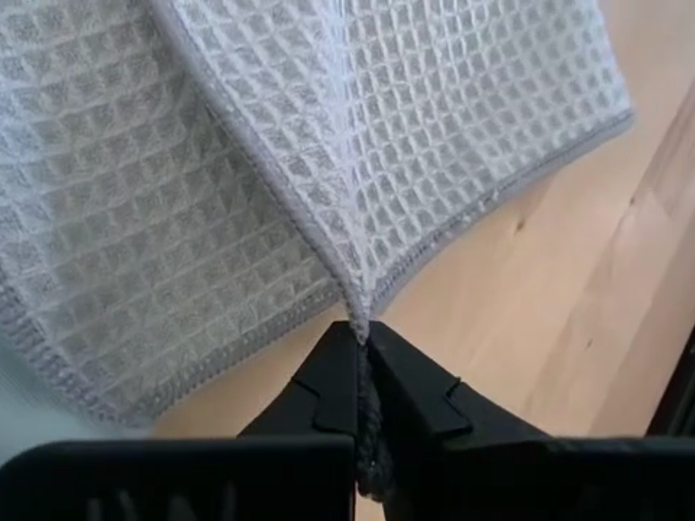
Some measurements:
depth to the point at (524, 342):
191mm.
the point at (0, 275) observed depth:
87mm.
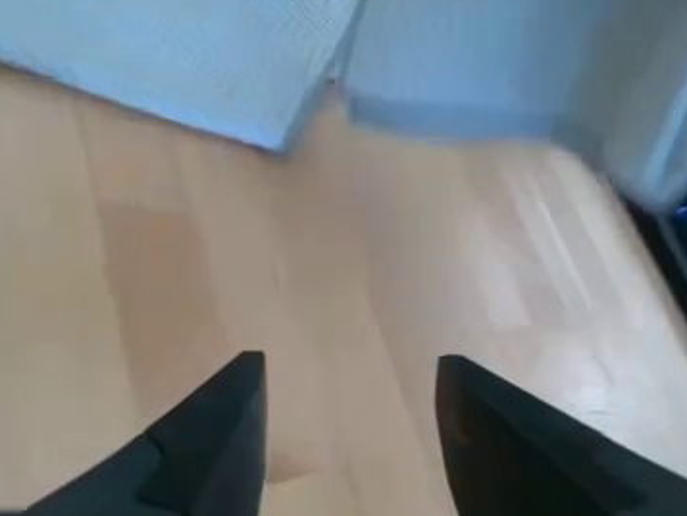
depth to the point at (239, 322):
283mm.
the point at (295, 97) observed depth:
372mm.
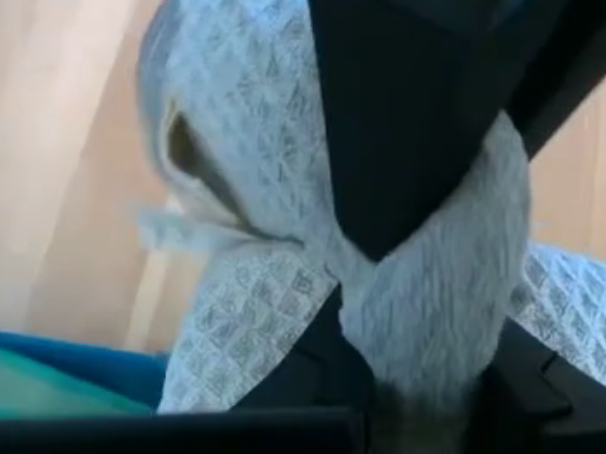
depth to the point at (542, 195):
303mm.
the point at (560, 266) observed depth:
123mm.
